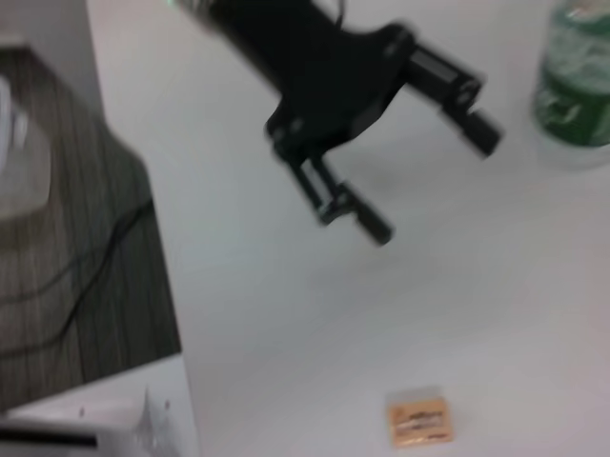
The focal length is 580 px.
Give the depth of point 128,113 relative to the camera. approx. 17.9 in
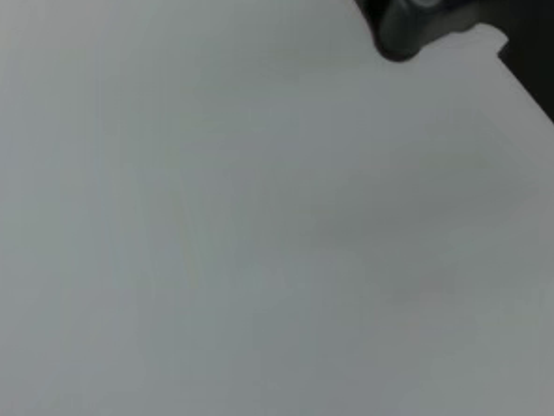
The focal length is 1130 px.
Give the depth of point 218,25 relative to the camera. approx. 10.1 in
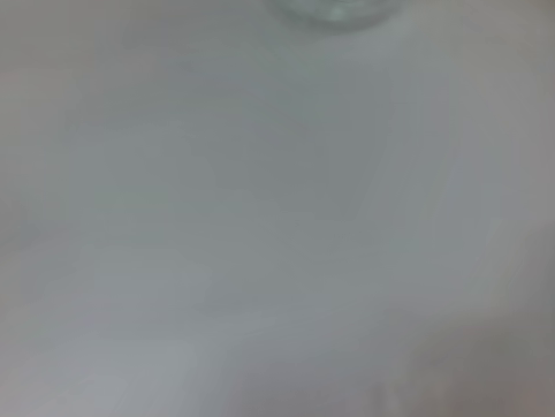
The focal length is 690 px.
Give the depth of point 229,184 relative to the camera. approx. 8.6 in
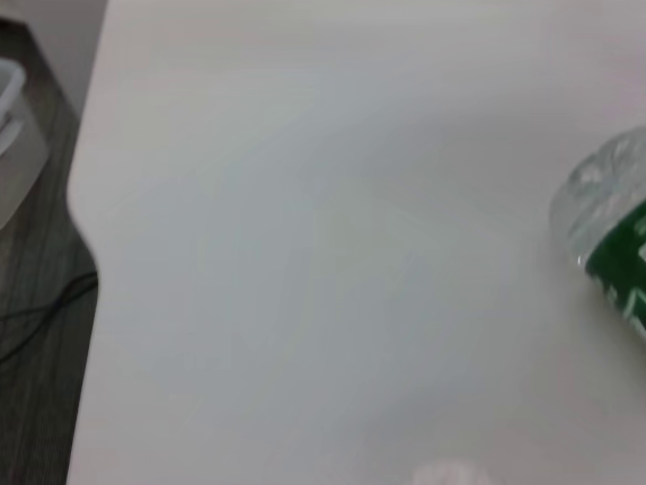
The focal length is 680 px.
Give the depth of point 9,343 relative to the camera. approx. 47.7 in
